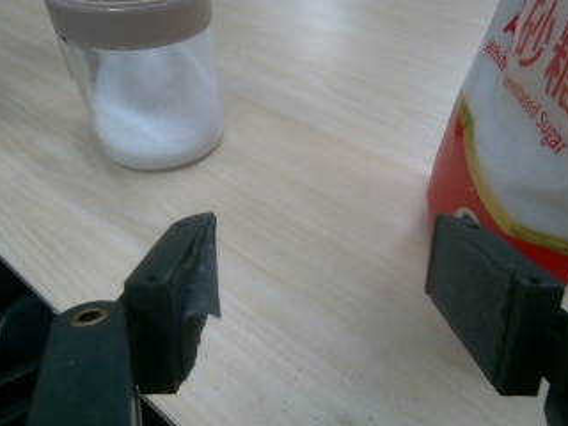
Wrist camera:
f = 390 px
Q: What's the range from the camera to the point at (x=354, y=338), in cm? A rough figure will do.
A: 16 cm
Q: Which is closer: the point at (x=313, y=249), the point at (x=329, y=48)?
A: The point at (x=313, y=249)
Q: Identify the one closer to the camera: the point at (x=103, y=165) or the point at (x=533, y=22).
A: The point at (x=533, y=22)
Q: Determine whether the point at (x=23, y=130) is positioned at a distance of less than 10 cm from the camera. Return a boolean.
A: False
Q: How far are the point at (x=354, y=338) and the point at (x=329, y=48) from each other, in cm? A rough figure will do.
A: 29 cm
Q: How much distance separates the camera from the point at (x=331, y=43), in cm? A rough figure will do.
A: 37 cm
